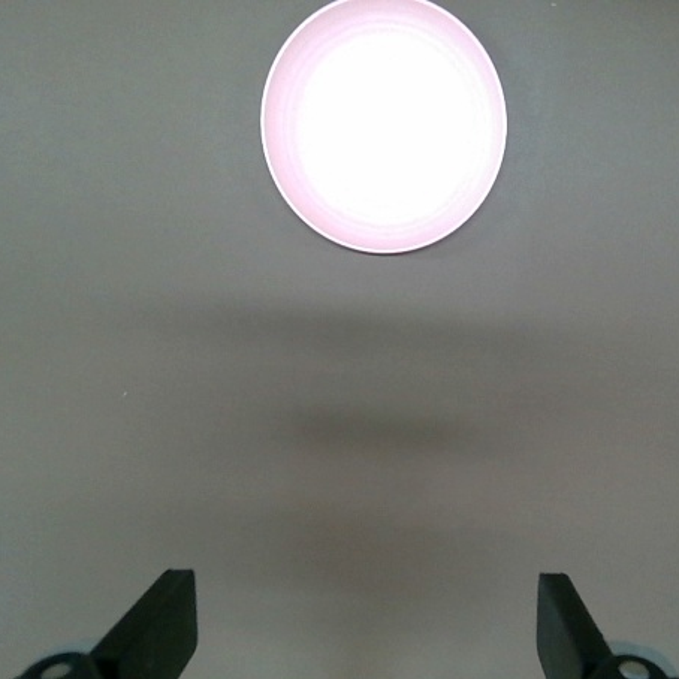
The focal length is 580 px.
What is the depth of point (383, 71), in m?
0.472
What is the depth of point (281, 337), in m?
0.526
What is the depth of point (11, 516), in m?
0.563
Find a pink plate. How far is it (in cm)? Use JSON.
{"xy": [386, 112], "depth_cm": 48.0}
